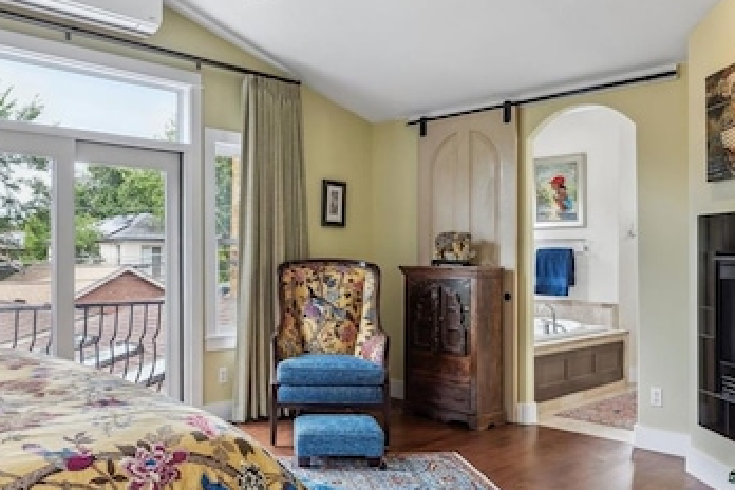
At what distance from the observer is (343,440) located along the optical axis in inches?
130

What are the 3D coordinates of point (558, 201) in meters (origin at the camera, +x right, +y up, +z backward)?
(1.96, 0.45, -6.87)

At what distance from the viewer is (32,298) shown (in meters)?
3.45

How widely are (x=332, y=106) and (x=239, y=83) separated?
905 millimetres

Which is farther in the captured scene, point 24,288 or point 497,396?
point 497,396

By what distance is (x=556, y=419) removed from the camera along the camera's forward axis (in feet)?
15.2

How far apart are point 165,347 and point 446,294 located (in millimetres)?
1956

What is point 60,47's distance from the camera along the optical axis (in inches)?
139

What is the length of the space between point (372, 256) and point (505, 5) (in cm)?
243

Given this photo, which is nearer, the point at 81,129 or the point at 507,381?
the point at 81,129

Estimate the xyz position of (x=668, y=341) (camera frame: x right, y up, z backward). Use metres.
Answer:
(1.71, -0.56, -3.84)

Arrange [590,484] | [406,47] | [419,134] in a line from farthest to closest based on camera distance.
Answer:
[419,134] → [406,47] → [590,484]

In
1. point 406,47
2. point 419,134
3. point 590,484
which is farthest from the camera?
point 419,134

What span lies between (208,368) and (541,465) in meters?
2.19

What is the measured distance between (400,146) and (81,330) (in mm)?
2847

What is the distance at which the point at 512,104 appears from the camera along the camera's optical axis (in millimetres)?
4567

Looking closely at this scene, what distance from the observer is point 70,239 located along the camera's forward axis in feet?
11.8

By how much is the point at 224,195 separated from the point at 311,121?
3.11ft

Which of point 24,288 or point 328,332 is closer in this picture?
point 24,288

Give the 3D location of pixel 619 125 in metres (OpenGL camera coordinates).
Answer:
(2.43, 1.16, -6.49)

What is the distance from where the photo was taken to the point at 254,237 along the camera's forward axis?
171 inches

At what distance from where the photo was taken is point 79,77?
147 inches

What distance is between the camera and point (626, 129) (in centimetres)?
648
